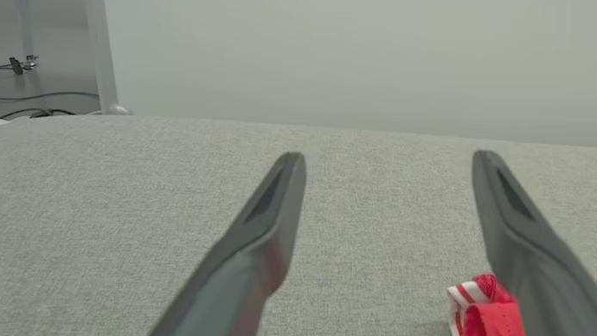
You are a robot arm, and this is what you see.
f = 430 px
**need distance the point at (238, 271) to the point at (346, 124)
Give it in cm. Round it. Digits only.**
68

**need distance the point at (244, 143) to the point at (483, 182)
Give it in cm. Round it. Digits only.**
37

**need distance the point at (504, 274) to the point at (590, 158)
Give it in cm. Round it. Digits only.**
50

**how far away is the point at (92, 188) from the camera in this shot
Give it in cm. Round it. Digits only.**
37

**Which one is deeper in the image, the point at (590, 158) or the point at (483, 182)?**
point at (590, 158)

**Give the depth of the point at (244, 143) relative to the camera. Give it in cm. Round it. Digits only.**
44

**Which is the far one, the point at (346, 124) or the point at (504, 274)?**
point at (346, 124)

